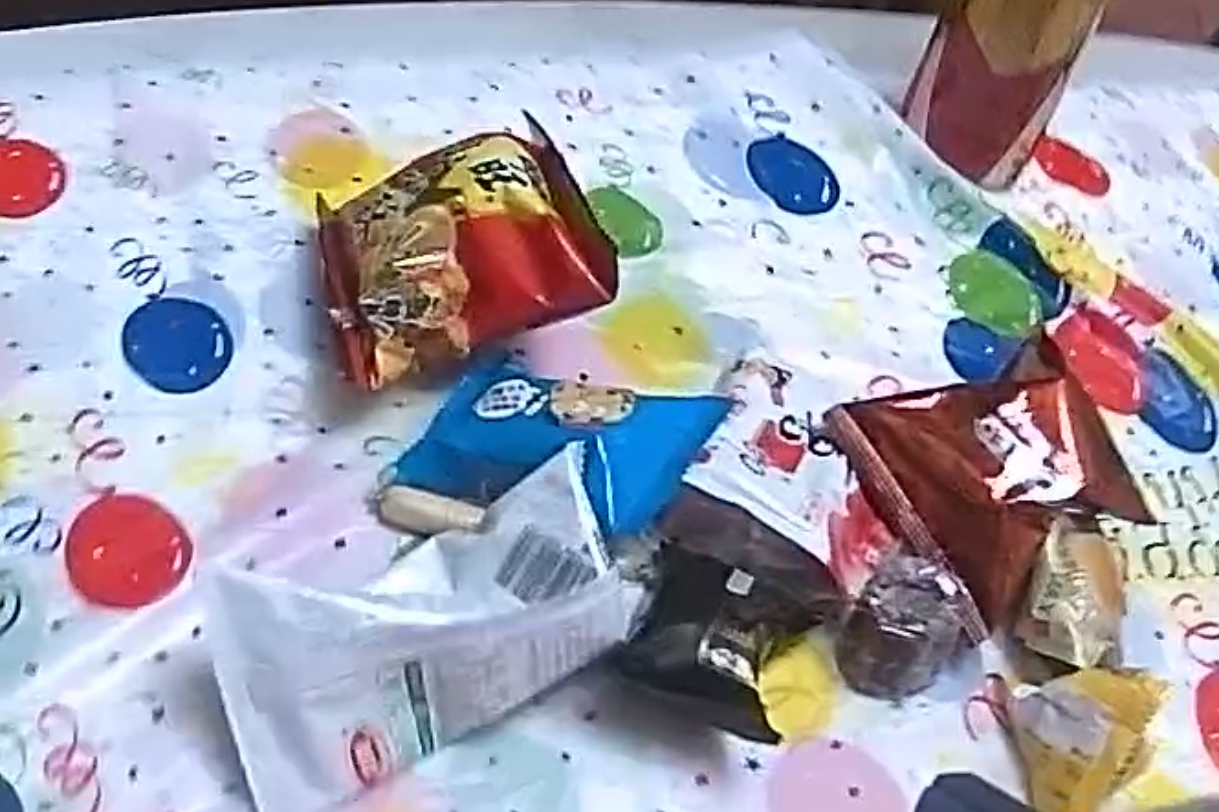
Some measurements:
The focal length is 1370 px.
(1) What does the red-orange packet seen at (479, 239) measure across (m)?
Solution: 0.092 metres
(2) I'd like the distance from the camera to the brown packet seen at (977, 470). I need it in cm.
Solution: 41.8 centimetres
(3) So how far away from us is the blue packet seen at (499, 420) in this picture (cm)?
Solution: 42.4 centimetres
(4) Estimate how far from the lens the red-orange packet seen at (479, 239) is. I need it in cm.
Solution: 43.7 centimetres
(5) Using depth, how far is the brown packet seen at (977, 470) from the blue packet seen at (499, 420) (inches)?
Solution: 6.1 inches
